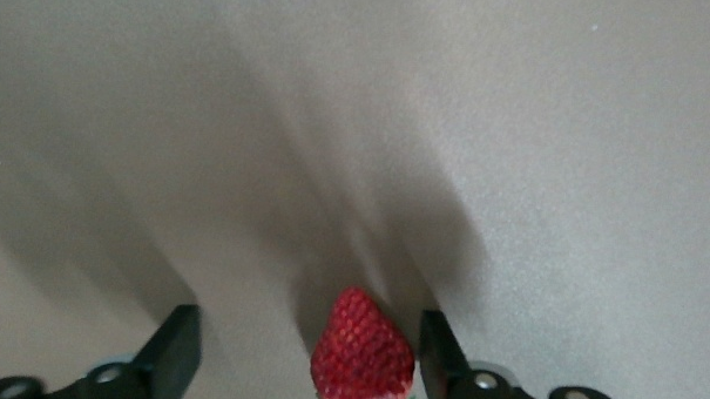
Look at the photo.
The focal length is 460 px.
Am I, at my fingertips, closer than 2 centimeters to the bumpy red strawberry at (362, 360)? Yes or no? No
